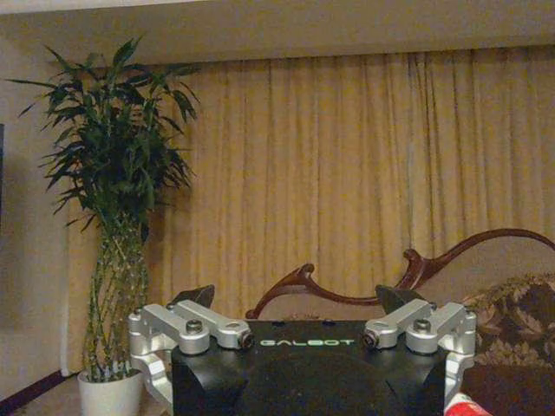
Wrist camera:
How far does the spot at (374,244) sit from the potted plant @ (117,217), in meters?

Roughly 1.63 m.

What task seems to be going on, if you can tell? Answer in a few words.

Unclear; the gripper faces a room

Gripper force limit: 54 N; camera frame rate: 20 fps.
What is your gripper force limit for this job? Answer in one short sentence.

The gripper force limit is 54 N.

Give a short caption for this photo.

Robot gripper in a living room

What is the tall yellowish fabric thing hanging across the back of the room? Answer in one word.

Curtain

